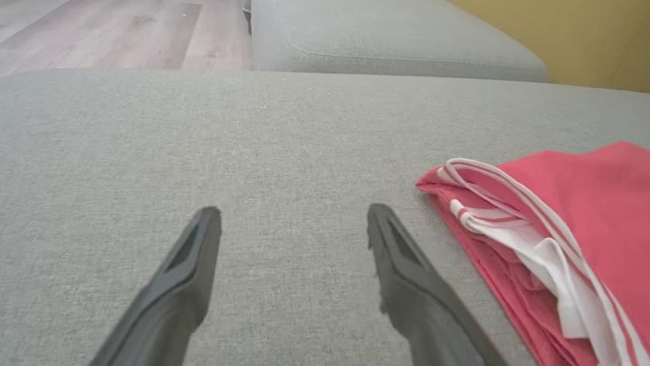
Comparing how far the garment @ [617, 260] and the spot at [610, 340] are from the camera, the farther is the garment @ [617, 260].
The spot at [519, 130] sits 38.0 centimetres from the camera.
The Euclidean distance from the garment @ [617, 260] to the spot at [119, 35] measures 190.0 centimetres.
